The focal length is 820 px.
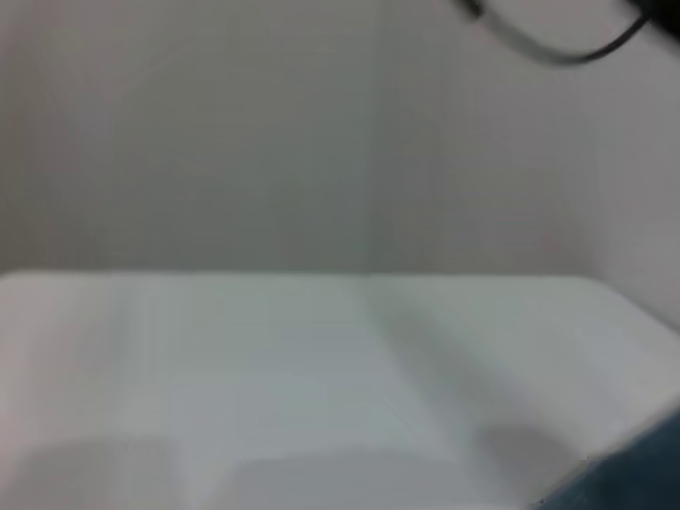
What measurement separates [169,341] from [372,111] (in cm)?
93.1

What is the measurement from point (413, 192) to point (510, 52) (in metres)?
0.398

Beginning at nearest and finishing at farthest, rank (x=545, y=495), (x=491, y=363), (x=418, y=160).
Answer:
(x=545, y=495), (x=491, y=363), (x=418, y=160)

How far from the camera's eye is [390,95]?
147.5cm

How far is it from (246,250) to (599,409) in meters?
1.033

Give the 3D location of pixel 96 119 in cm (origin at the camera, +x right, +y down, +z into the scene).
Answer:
(-40.8, -22.7, 141.0)

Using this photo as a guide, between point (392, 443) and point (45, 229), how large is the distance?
3.711ft

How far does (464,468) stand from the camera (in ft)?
1.542

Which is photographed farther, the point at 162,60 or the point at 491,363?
the point at 162,60

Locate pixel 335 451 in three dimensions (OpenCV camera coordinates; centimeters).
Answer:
(-0.2, 11.5, 48.0)

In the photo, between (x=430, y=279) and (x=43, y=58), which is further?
(x=43, y=58)

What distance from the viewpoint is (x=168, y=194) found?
1.468m

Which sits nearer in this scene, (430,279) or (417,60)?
(430,279)

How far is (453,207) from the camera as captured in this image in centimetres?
118.9

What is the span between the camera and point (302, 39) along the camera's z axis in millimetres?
1401

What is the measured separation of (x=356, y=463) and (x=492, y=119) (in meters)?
0.683

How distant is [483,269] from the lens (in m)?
1.092

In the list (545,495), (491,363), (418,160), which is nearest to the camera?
(545,495)

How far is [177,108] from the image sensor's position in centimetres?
141.7

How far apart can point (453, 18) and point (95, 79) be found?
1.983 feet

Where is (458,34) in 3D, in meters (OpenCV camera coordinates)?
(0.169, -0.312, 1.161)

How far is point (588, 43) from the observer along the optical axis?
825mm

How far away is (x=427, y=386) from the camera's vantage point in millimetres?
564
